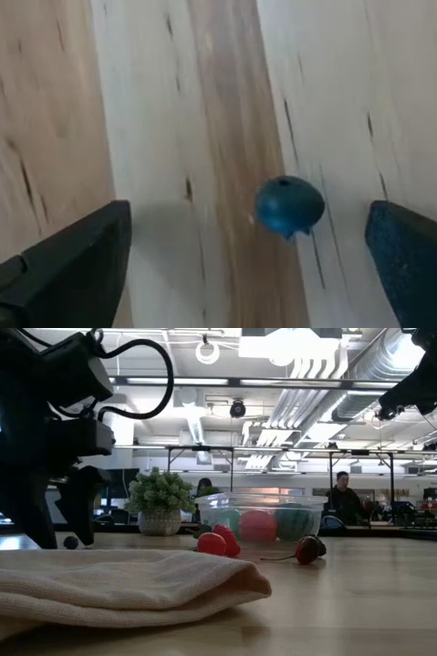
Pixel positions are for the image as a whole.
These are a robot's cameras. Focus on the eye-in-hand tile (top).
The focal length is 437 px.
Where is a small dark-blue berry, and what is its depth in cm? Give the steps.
Location: (289, 204)
Opposite edges: (259, 188), (316, 222)
Apparent size = √((316 − 259)² + (222 − 188)²) = 66 px
Physical size ≈ 1.6 cm
Depth = focal length × physical size ÷ apparent size = 437 × 1.6 ÷ 66 = 10.6 cm
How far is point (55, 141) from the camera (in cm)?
11.4
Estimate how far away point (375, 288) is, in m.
0.110
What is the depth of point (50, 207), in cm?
11.3
